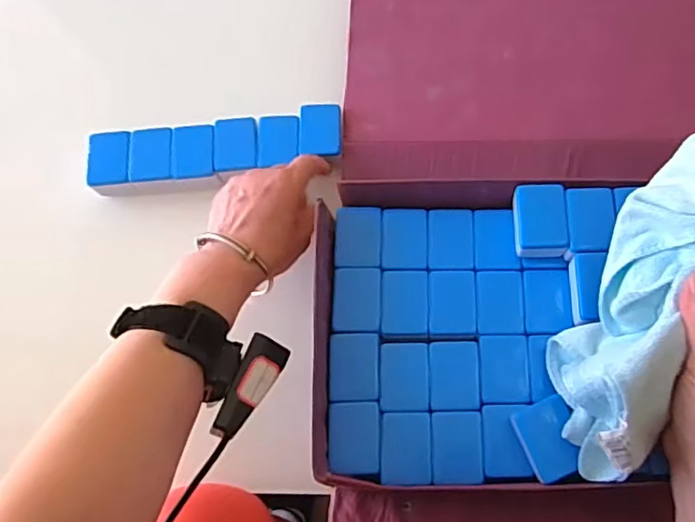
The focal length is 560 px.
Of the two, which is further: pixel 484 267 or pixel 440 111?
pixel 440 111

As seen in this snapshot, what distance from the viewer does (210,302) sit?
1.258ft

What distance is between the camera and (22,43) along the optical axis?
2.047 ft

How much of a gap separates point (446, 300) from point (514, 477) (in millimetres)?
136

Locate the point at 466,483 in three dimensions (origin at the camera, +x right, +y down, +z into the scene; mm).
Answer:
(83, 154, 373)

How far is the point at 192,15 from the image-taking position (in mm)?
644

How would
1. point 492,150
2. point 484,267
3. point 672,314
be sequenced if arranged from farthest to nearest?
point 492,150, point 484,267, point 672,314

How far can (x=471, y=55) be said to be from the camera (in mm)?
541

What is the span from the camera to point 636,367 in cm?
27.6

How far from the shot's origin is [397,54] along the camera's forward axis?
1.801ft

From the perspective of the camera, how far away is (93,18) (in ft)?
2.110

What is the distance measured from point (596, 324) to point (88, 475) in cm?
30.3

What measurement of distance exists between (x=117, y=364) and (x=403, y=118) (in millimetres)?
314

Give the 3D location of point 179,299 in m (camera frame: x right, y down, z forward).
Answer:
(-0.104, 0.025, 0.380)

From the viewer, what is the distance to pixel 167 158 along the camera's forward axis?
0.526 meters

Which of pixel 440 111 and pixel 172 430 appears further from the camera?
pixel 440 111

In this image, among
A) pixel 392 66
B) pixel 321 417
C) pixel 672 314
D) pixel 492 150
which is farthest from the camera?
pixel 392 66

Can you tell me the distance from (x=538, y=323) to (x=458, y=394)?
80mm

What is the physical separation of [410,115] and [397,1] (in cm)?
14.0

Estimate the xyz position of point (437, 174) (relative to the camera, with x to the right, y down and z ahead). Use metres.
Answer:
(0.082, -0.076, 0.495)

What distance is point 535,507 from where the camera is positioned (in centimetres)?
39.8

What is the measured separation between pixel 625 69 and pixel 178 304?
446 millimetres
